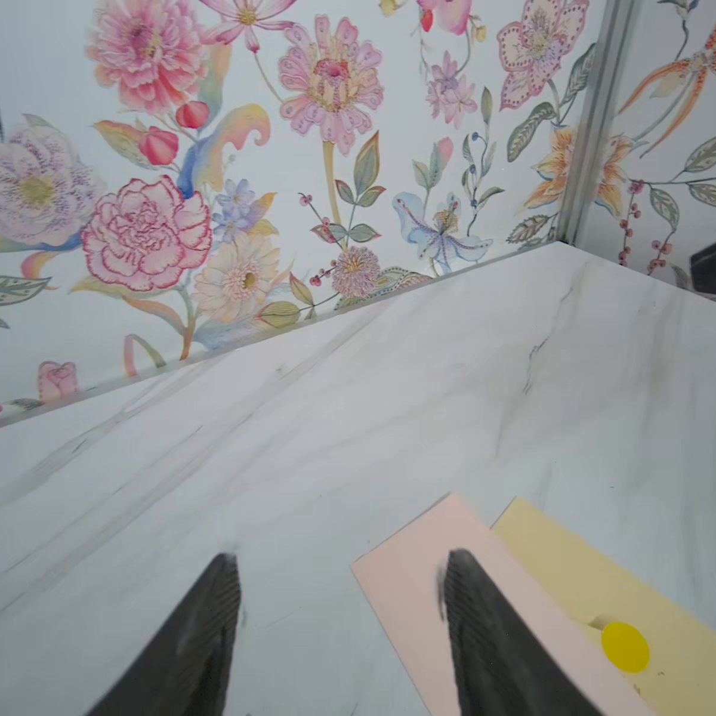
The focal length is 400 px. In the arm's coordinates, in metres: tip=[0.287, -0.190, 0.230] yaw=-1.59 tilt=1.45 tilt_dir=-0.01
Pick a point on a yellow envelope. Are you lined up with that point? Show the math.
Yellow envelope: at (677, 619)
Where the gripper would land if lowered straight down: below the image
Error right in the image ≈ 0.210 m
Error up in the image ≈ 0.079 m
Image right, in the arm's axes = (cos(yaw), sin(yaw)) = (cos(-1.59), sin(-1.59)) = (-0.019, -1.000)
Image up, in the arm's axes = (-sin(yaw), cos(yaw)) = (1.000, -0.019)
Move = error right × image right + error up × image up = 0.210 × (-0.019, -1.000) + 0.079 × (1.000, -0.019) = (0.075, -0.212) m
Goal = tip + move = (0.287, -0.190) + (0.075, -0.212) = (0.362, -0.402) m
Distance to move = √(0.075² + (-0.212)²) = 0.225 m
Lined up (within 0.02 m)? 0.225 ≥ 0.02, so no
